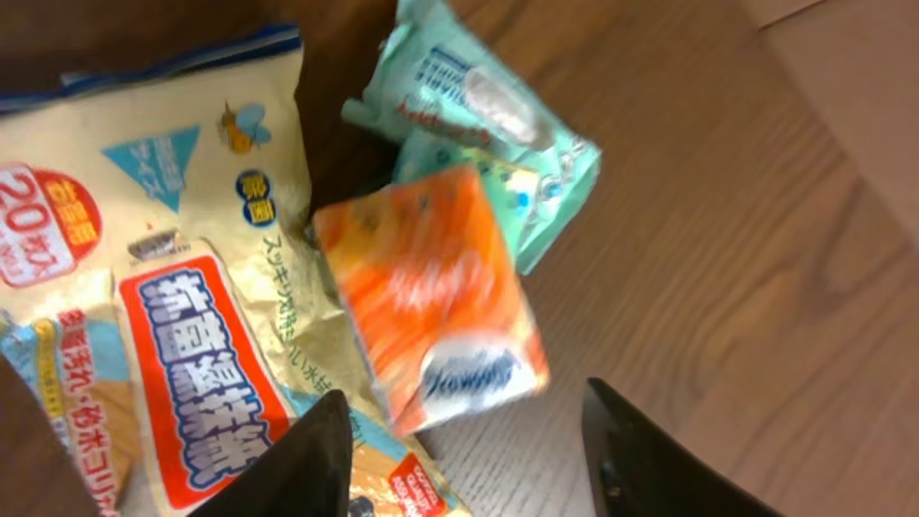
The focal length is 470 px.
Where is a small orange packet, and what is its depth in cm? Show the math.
Pixel: (412, 244)
Endpoints: (356, 327), (514, 268)
Size in pixels = sqrt((514 - 356)^2 + (327 - 268)^2) = 169 px
True size: about 5.0 cm
Distance from the camera = focal length * true size / size in pixels = 470 * 5.0 / 169 = 13.9 cm
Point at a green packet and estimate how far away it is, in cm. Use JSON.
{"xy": [441, 88], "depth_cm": 18.4}
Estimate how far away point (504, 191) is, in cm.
17.6
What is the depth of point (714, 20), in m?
0.265
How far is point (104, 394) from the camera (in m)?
0.159
